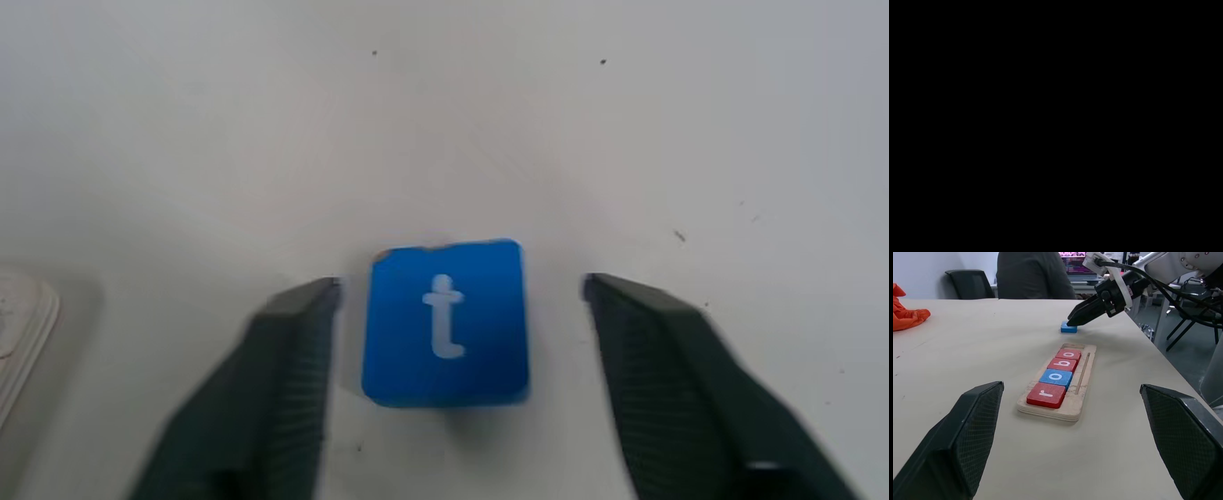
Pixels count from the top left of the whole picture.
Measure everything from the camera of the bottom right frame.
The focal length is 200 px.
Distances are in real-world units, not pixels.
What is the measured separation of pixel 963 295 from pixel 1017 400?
97.2 cm

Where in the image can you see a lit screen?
[1073, 263]

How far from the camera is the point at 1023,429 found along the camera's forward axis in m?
0.16

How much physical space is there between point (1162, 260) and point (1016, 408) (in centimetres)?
29.9

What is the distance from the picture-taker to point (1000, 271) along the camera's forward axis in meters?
1.01

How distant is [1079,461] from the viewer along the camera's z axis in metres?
0.14

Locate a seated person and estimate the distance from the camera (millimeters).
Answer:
(1033, 275), 947 millimeters

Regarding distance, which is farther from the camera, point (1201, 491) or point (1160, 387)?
point (1160, 387)

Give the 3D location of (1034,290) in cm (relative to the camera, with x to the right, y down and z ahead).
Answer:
(-11.2, -41.9, 97.3)

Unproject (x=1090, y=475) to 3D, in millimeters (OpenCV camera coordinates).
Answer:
(20, 61, 123)

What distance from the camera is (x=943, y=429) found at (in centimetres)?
6.0

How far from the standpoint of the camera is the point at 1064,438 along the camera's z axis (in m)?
0.15

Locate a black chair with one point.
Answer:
(971, 283)

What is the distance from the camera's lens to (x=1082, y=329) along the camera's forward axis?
0.38 metres

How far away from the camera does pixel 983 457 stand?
7.6 cm

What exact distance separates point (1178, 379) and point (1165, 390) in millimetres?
178

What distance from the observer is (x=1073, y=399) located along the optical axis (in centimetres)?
18.5

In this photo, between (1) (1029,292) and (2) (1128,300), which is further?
(1) (1029,292)

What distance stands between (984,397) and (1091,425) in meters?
0.11
